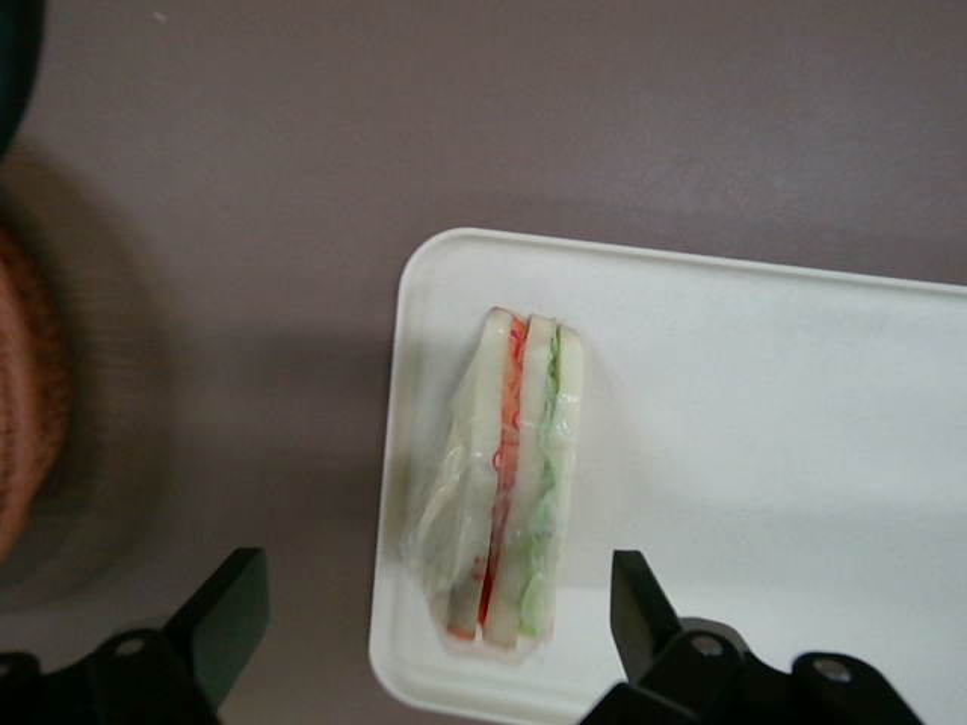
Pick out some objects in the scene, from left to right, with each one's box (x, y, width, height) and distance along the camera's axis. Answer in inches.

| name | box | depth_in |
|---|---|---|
| brown woven basket | [0, 228, 71, 332] | 10.7 |
| white tray | [370, 230, 597, 495] | 11.3 |
| wrapped sandwich | [406, 308, 177, 341] | 9.9 |

